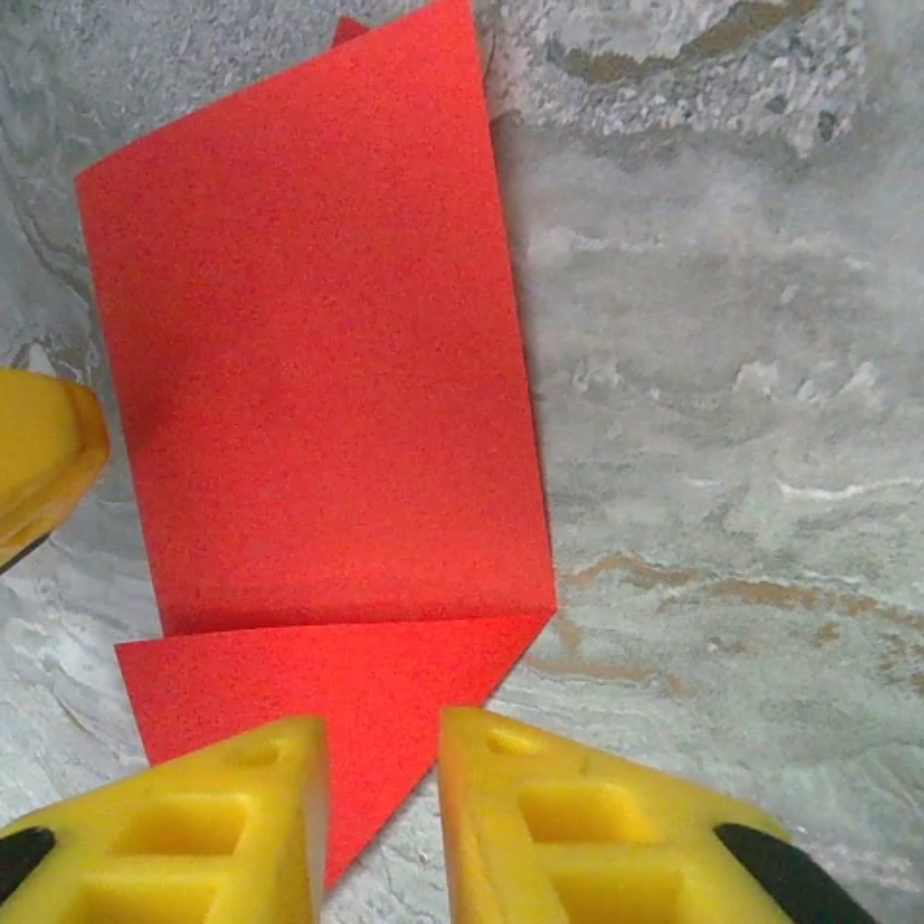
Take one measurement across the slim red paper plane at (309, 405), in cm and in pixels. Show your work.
True span ~ 15.3 cm
Opposite edges: (268, 79), (365, 841)
Span in the image = sqrt((365 - 268)**2 + (841 - 79)**2) = 768 px
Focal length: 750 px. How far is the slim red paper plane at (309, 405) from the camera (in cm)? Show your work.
Distance from the camera = focal length * true span / span in the image = 750 * 15.3 / 768 = 14.9 cm
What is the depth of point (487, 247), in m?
0.119
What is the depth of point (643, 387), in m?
0.107
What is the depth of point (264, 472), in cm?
15.5
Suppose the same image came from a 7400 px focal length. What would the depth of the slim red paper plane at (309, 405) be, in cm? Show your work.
Distance from the camera = focal length * true span / span in the image = 7400 * 15.3 / 768 = 147.4 cm
